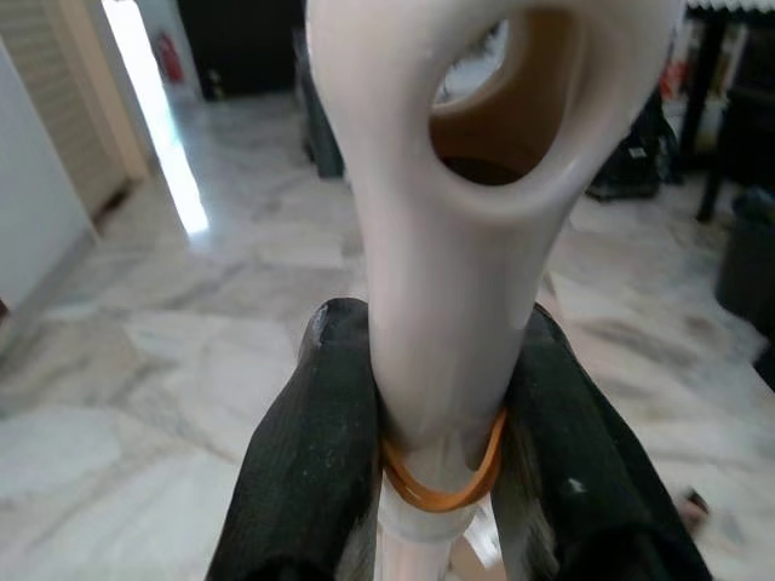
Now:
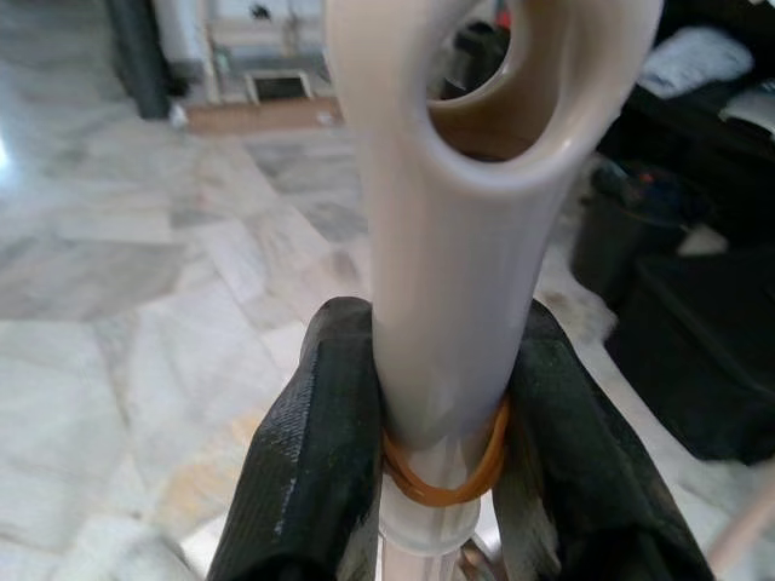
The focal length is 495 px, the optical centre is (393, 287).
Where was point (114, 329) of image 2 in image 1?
[300, 327]
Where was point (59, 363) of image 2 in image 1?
[261, 348]
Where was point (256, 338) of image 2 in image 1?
hidden
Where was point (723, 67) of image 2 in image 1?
out of view
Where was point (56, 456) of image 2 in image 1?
[258, 411]
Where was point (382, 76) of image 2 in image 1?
moved
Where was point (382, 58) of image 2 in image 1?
moved
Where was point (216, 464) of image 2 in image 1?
hidden
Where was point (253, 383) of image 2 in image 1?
hidden
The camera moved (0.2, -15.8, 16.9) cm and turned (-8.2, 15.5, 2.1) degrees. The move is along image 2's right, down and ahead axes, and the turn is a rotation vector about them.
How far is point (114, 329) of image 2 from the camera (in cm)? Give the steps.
Match in image 1: (300, 327)
Lens distortion: small
Corrected for the turn = (300, 327) rotated by (8.2, -15.5, -2.1) degrees = (151, 262)
Disparity in y = 262 - 329 = -67 px
Pixels from centre = 262 - 287 = -25 px
Depth = (focal length * move down - pixels from centre * move ahead) / disparity = (495 * (-15.8) - (-25) * 16.9) / (-67) = (-7821 - (-422.5)) / (-67) = -7398.5 / (-67) = 110.4 cm
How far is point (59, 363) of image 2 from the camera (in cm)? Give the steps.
Match in image 1: (261, 348)
Lens distortion: small
Corrected for the turn = (261, 348) rotated by (8.2, -15.5, -2.1) degrees = (105, 287)
Disparity in y = 287 - 363 = -76 px
Pixels from centre = 287 - 287 = 0 px
Depth = (focal length * move down - pixels from centre * move ahead) / disparity = (495 * (-15.8) - 0 * 16.9) / (-76) = (-7821 - 0) / (-76) = -7821 / (-76) = 102.9 cm
